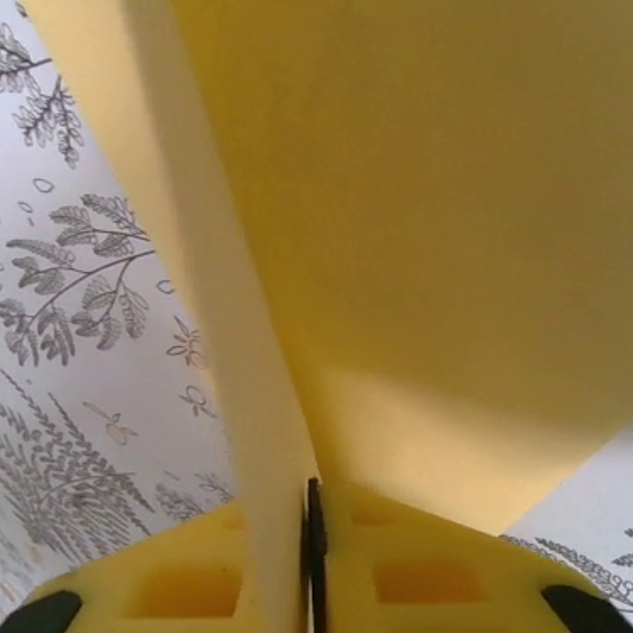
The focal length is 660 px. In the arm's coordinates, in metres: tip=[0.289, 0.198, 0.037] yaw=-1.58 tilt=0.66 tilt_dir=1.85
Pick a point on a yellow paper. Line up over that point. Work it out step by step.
Yellow paper: at (448, 152)
Going straight down, the gripper lands at: (386, 417)
Error right in the image ≈ 0.005 m
Error up in the image ≈ 0.047 m
Image right, in the arm's axes = (cos(yaw), sin(yaw)) = (cos(-1.58), sin(-1.58)) = (-0.009, -1.000)
Image up, in the arm's axes = (-sin(yaw), cos(yaw)) = (1.000, -0.009)
Move = error right × image right + error up × image up = 0.005 × (-0.009, -1.000) + 0.047 × (1.000, -0.009) = (0.047, -0.005) m
Goal = tip + move = (0.289, 0.198) + (0.047, -0.005) = (0.336, 0.193) m
Length of the move = √(0.047² + (-0.005)²) = 0.047 m
Lined up to begin with (within 0.02 m)? 0.047 ≥ 0.02, so no
